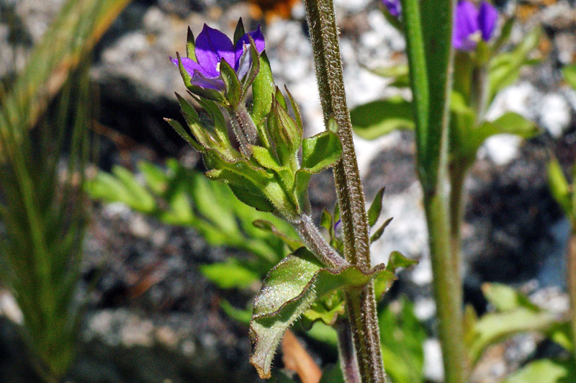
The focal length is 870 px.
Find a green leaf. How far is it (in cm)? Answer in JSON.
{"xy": [294, 299], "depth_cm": 14.0}
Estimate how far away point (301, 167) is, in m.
0.142
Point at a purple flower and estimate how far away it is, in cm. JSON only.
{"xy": [217, 52], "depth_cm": 14.1}
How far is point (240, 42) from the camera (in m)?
0.141
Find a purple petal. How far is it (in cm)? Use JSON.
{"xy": [199, 74], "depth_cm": 13.8}
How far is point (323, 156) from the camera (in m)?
0.140
